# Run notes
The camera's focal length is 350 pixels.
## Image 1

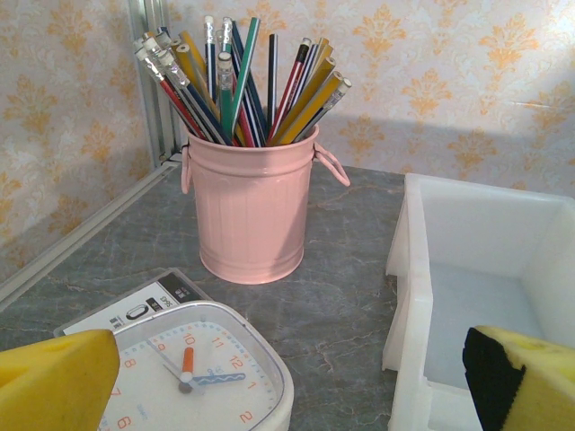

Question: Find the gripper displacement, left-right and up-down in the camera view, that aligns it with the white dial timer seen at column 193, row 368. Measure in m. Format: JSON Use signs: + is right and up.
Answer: {"right_m": -0.05, "up_m": -0.08}

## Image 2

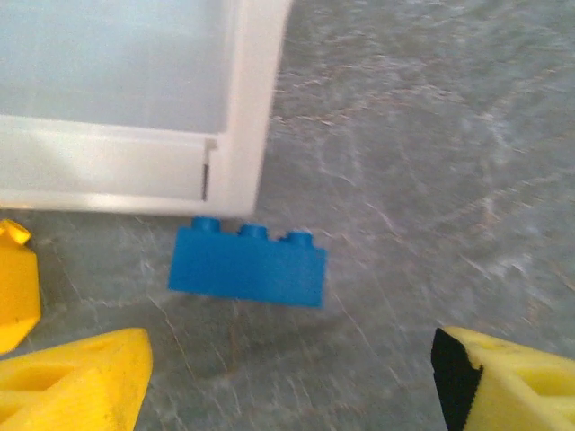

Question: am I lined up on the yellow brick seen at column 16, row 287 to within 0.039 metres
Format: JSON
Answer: {"estimate": false}

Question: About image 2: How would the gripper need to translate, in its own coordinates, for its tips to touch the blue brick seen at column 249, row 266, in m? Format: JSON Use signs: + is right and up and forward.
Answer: {"right_m": -0.01, "up_m": 0.01, "forward_m": 0.02}

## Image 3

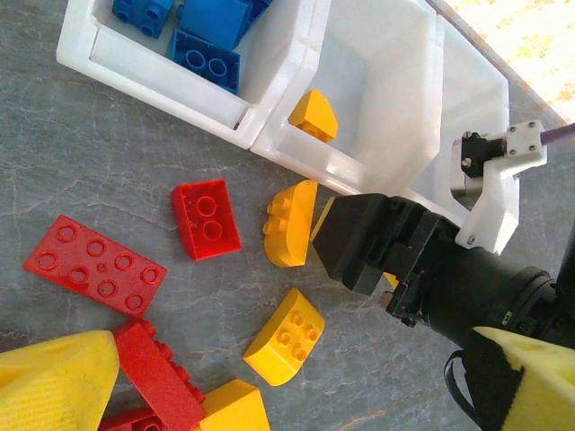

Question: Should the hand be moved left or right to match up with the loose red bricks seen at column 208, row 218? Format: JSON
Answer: {"estimate": "left"}

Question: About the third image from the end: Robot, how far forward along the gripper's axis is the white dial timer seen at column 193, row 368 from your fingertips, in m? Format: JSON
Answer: {"estimate_m": 0.06}

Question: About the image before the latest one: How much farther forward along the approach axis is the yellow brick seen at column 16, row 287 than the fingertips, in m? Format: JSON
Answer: {"estimate_m": 0.02}

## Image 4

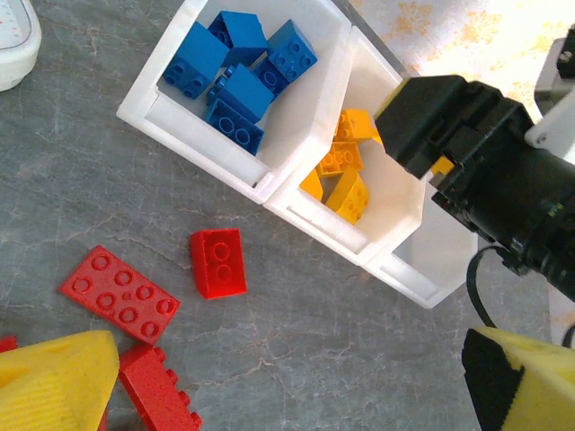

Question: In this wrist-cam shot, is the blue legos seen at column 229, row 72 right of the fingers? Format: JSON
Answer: {"estimate": false}

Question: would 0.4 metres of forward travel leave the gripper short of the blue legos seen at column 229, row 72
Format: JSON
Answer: {"estimate": false}

